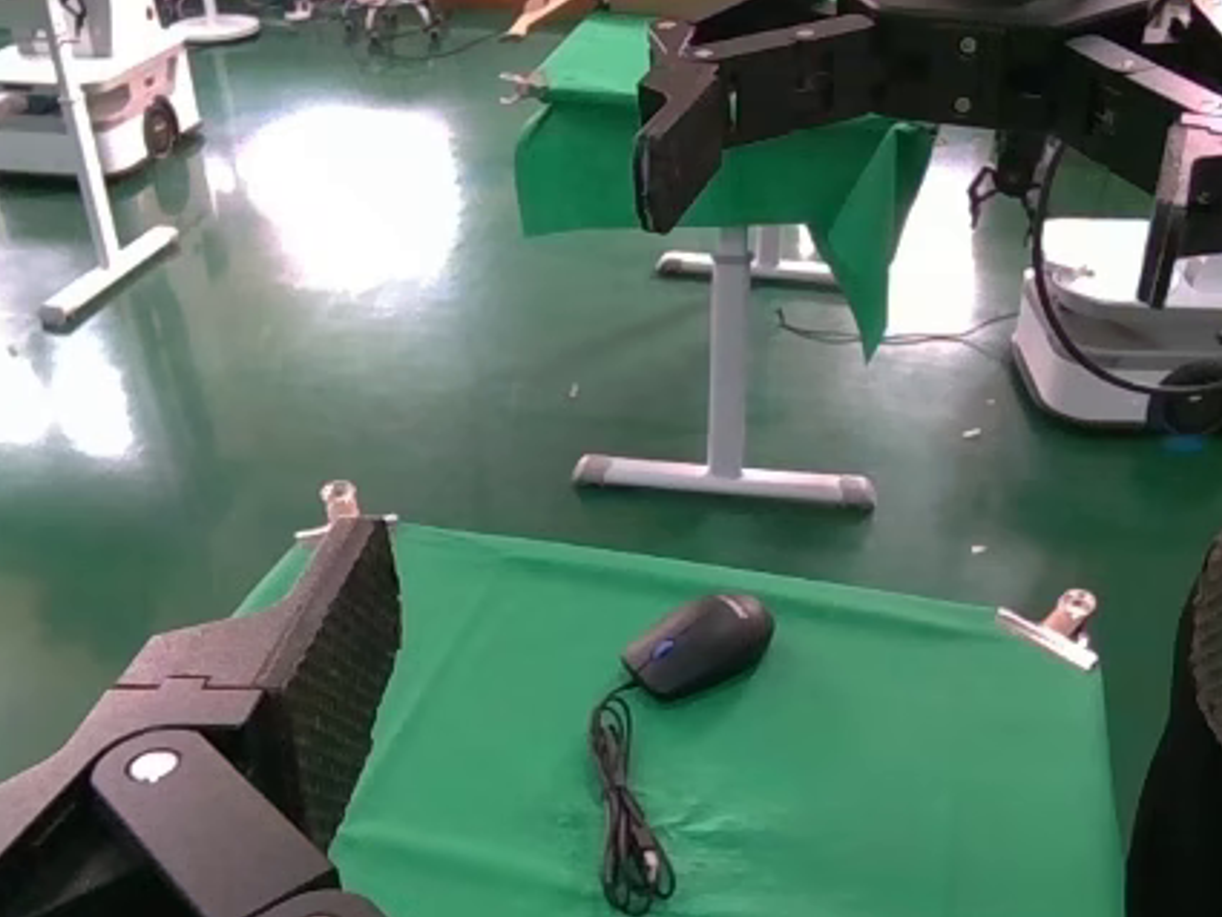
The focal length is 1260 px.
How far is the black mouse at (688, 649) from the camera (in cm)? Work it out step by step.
Real size ≈ 10.1 cm
Endpoints: (634, 677), (768, 611)
Size in the image = √((768 − 634)² + (677 − 611)²) = 149 px
Depth = focal length × real size ÷ size in the image = 1260 × 10.1 ÷ 149 = 85.4 cm
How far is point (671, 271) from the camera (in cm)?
303.5
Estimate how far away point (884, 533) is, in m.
2.173
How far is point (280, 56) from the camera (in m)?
4.356
